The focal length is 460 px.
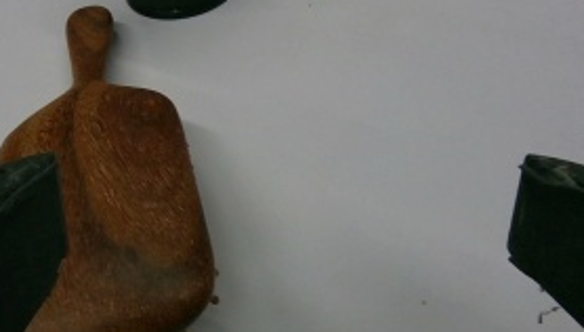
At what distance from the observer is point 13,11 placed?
31.2cm

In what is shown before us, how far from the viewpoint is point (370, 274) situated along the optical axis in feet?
0.614

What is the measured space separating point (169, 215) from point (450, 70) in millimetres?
182

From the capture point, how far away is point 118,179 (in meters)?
0.158

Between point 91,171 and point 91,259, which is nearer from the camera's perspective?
point 91,259

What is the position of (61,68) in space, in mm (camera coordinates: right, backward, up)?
(-144, -270, 61)

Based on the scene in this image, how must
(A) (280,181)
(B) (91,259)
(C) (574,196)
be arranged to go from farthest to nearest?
(A) (280,181)
(B) (91,259)
(C) (574,196)

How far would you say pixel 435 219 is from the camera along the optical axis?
0.662 ft

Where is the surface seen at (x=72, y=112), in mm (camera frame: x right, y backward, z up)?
(-94, -187, 23)

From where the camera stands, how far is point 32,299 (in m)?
0.072

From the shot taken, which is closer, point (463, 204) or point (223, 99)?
point (463, 204)

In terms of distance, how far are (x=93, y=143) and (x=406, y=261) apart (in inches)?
5.21

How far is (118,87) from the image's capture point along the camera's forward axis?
0.660ft

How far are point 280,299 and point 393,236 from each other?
0.178ft

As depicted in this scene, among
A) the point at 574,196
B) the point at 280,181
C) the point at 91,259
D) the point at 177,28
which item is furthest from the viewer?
the point at 177,28

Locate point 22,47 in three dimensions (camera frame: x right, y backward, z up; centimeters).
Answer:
(-18.2, -28.6, 8.0)

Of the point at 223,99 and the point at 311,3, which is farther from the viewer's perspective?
the point at 311,3

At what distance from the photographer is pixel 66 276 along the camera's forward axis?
133 mm

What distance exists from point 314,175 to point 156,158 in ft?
0.254

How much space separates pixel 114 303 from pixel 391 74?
19.0 cm

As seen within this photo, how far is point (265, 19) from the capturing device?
293mm

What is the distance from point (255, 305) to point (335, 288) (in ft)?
0.104

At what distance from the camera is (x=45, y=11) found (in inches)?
12.24
